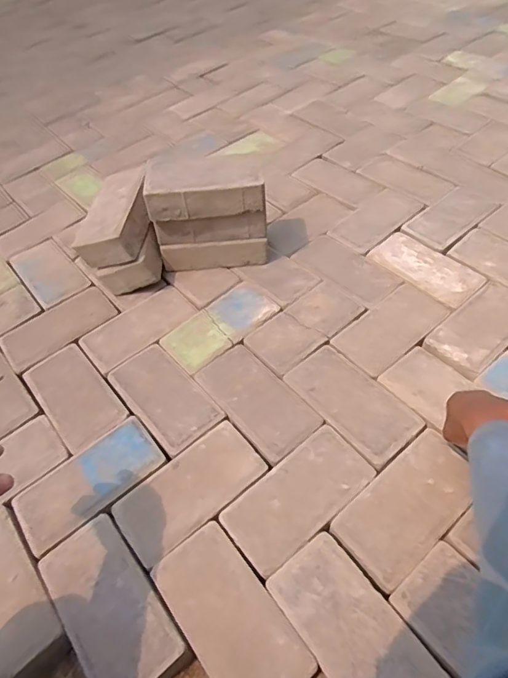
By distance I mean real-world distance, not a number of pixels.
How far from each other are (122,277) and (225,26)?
150.1 centimetres

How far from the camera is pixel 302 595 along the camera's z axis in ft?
1.799

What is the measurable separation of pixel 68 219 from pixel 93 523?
0.731 meters

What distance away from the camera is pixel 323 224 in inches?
38.81

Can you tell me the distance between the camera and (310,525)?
59.7 cm

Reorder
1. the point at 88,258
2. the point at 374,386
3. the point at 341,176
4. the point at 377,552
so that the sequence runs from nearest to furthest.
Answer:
the point at 377,552 < the point at 374,386 < the point at 88,258 < the point at 341,176

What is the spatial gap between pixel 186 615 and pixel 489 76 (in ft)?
5.159

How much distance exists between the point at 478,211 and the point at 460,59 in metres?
0.795

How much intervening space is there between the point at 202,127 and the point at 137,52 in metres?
0.667

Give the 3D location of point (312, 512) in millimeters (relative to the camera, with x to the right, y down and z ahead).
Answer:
(79, 233, 606)

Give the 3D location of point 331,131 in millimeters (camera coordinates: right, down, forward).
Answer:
(210, -565, 1232)

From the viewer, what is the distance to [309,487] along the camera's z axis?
24.69 inches

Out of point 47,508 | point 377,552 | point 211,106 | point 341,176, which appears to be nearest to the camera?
point 377,552

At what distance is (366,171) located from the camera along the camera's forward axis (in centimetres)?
110.4

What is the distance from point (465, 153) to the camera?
1.099 m

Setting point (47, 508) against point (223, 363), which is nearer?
point (47, 508)

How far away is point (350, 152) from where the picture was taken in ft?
3.804

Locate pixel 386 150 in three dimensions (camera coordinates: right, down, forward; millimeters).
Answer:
(338, -481, 1153)

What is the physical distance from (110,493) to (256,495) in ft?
0.689

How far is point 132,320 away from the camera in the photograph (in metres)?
0.855

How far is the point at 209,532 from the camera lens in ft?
1.973

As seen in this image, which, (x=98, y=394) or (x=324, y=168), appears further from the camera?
(x=324, y=168)

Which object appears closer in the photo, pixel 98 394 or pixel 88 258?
pixel 98 394
